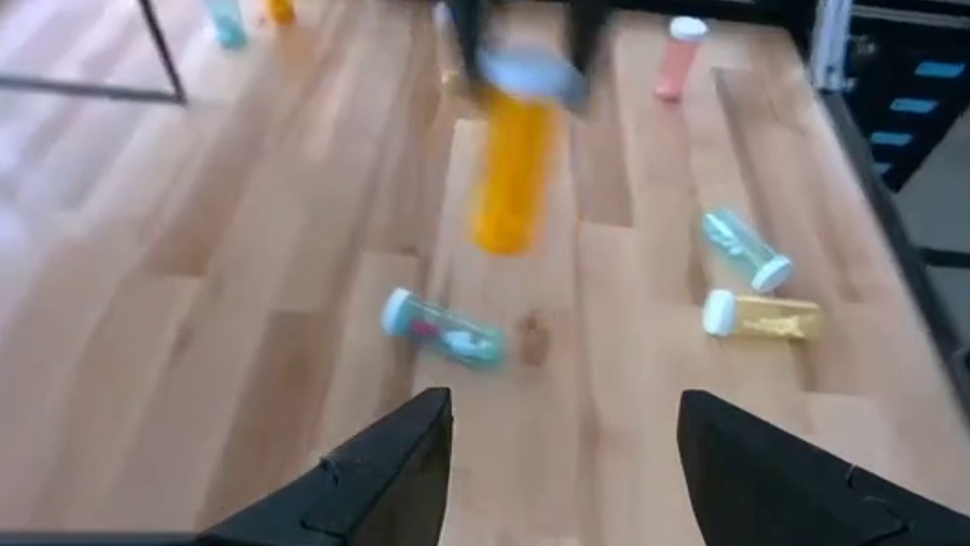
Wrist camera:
The left-right offset of the white round cap located at [773, 272] with respect to the end effector is 6in to the right.
The fingertips will meet the yellow bottle located at [528, 76] after a gripper-frame move of 0in to the left, 2in up and 4in forward.
